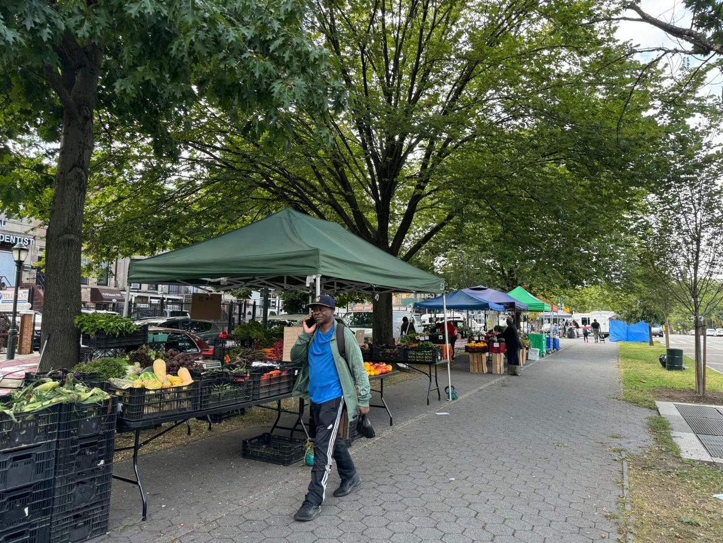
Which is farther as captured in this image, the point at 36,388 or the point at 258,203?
the point at 258,203

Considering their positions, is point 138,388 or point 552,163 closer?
point 138,388

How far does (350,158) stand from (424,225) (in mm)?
7249

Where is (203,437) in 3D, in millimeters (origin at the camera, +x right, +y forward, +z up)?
(-2277, 6789, -2390)

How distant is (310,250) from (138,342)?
2.72 m

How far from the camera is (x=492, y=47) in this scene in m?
11.2

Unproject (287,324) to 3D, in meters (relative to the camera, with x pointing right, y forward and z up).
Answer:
(-2.56, 16.17, -1.84)

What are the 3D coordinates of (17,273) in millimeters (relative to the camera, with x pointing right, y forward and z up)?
(-12507, 17062, -55)

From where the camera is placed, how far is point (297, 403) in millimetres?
9023

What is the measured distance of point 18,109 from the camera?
7109 mm

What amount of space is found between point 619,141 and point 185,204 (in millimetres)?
10981

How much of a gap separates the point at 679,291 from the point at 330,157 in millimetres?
10013

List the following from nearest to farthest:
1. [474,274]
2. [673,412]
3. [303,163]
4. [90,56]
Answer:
[90,56]
[673,412]
[303,163]
[474,274]

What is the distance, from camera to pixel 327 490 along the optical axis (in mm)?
4723

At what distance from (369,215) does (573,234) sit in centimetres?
868

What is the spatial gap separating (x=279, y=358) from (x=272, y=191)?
8393 millimetres

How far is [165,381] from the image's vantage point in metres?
4.41

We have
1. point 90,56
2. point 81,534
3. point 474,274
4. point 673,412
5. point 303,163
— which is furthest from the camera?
point 474,274

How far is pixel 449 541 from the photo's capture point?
3.70 meters

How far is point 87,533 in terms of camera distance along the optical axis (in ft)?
11.7

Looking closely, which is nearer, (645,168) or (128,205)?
(645,168)

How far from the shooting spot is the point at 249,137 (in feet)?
23.9

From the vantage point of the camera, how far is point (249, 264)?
5.84 metres
